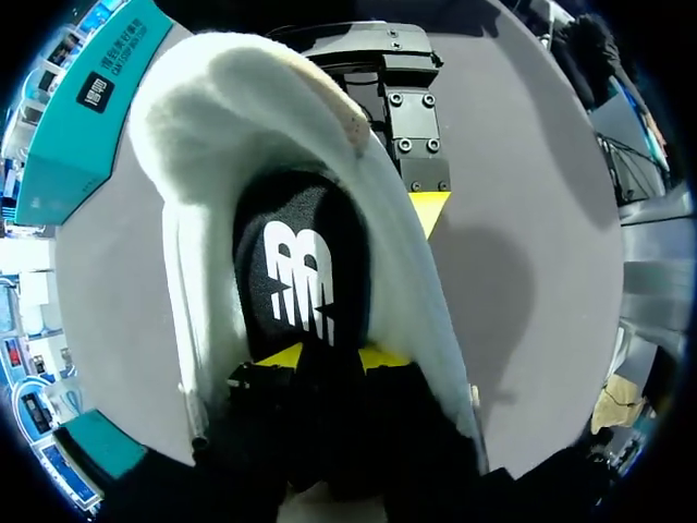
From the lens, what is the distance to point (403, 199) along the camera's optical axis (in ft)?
0.21

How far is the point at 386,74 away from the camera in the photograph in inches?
2.66

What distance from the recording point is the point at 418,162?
7.5 cm

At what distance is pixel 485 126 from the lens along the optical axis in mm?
127

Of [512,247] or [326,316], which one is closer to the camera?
[326,316]

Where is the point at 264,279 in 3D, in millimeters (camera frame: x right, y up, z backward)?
(-36, -9, -103)

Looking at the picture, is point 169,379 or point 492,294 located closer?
point 492,294

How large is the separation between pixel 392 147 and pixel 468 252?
3.43 inches

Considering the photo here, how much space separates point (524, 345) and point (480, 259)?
82mm

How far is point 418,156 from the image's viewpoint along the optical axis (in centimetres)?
7.9

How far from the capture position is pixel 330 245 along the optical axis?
0.327 feet

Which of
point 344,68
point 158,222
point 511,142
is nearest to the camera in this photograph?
point 344,68

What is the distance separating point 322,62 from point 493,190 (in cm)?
13.1

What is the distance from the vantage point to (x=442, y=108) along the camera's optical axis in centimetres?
13.0

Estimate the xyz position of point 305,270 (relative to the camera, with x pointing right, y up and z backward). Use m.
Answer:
(-0.016, -0.004, -0.102)

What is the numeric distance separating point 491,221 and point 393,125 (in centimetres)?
9.9

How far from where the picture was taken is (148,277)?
153mm
